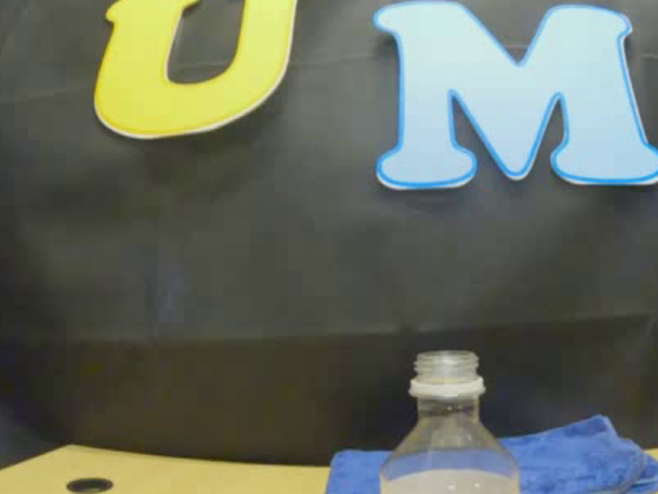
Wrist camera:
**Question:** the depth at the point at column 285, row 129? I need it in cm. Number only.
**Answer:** 66.4

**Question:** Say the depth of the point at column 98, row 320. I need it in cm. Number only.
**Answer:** 66.5

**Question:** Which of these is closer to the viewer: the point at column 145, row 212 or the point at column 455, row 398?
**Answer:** point at column 455, row 398

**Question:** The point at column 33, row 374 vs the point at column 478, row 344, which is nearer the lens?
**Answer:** point at column 478, row 344

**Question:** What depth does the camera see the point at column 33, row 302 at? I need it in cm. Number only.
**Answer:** 68.8

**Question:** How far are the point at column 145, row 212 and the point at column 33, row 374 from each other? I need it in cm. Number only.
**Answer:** 33.1

